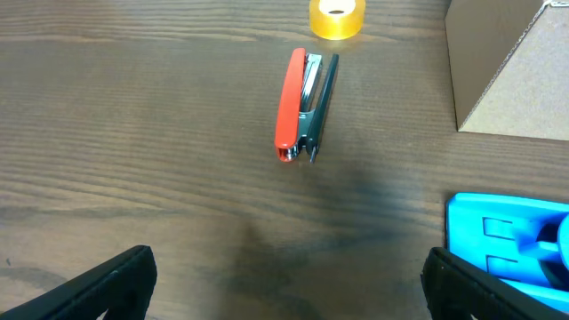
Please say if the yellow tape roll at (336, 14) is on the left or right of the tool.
right
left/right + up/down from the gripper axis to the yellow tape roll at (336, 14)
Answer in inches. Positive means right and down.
(1.8, -3.0)
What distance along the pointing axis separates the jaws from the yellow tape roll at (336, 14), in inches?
8.5
